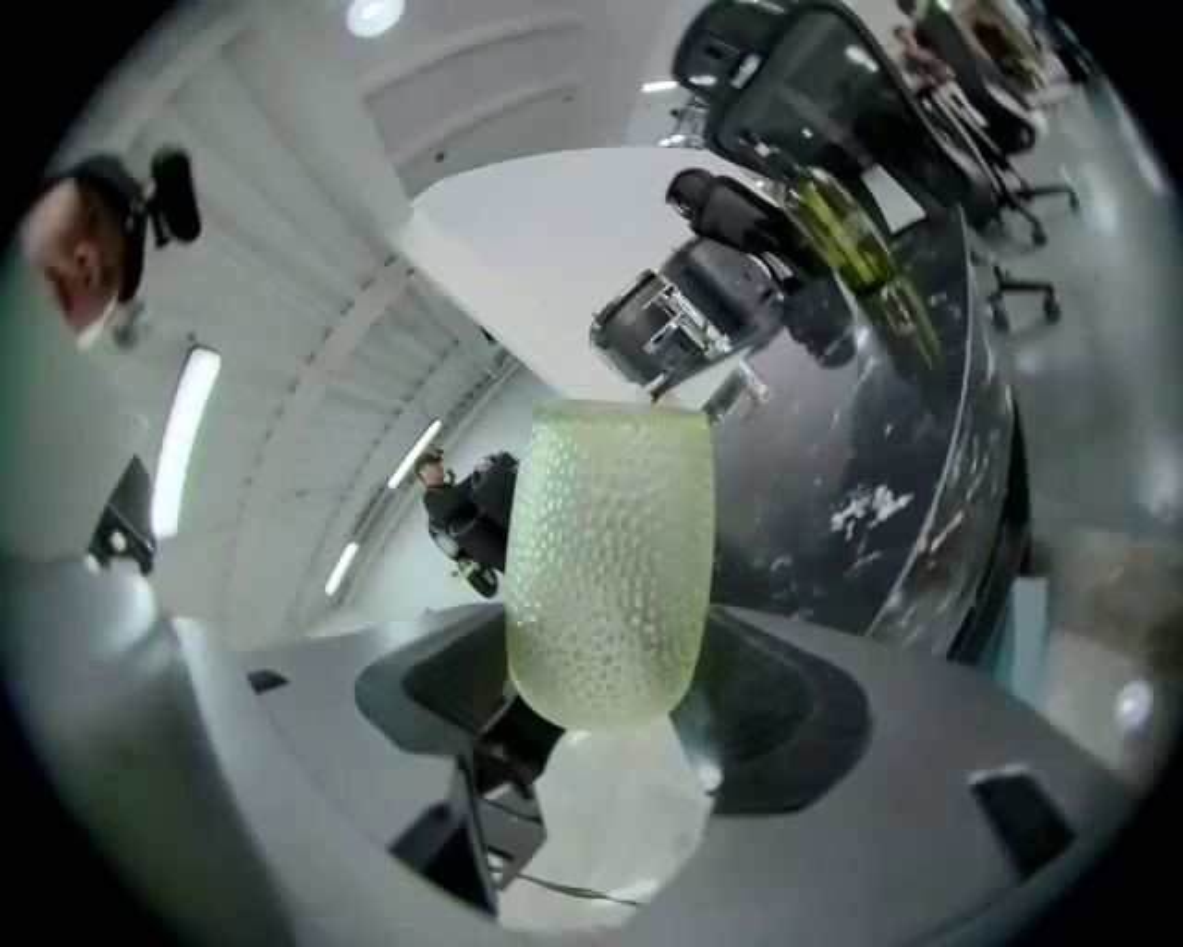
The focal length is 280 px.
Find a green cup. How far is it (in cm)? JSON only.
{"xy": [610, 555], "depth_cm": 6.8}
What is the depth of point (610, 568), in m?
0.068
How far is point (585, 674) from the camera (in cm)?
6.8
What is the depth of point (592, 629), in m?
0.068
